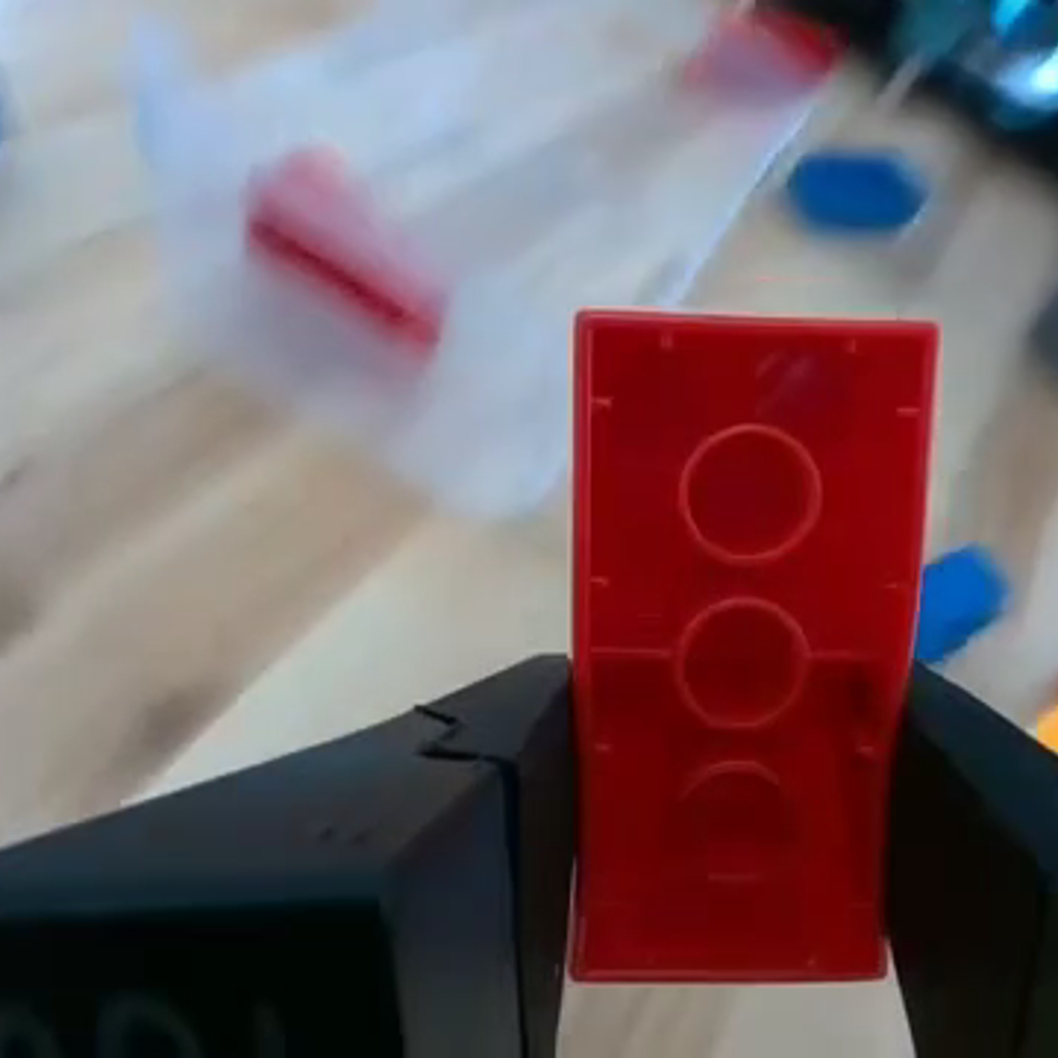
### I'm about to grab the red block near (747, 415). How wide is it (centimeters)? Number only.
3

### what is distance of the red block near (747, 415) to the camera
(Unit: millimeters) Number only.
89

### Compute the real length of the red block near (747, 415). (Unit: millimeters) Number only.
66

